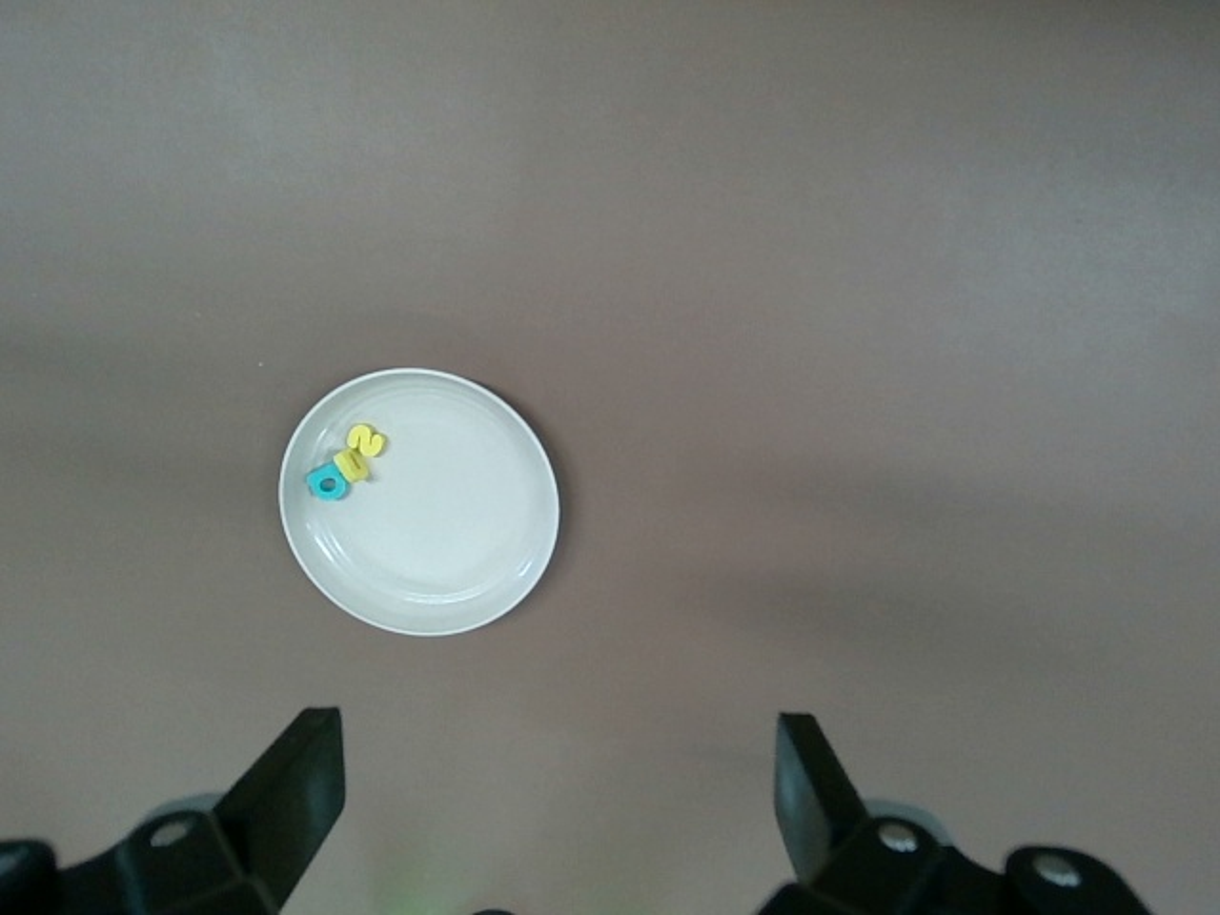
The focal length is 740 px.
Q: Tell me the width of the plate in the real world.
(A) 137 millimeters (B) 94 millimeters (C) 290 millimeters (D) 200 millimeters
A: (D) 200 millimeters
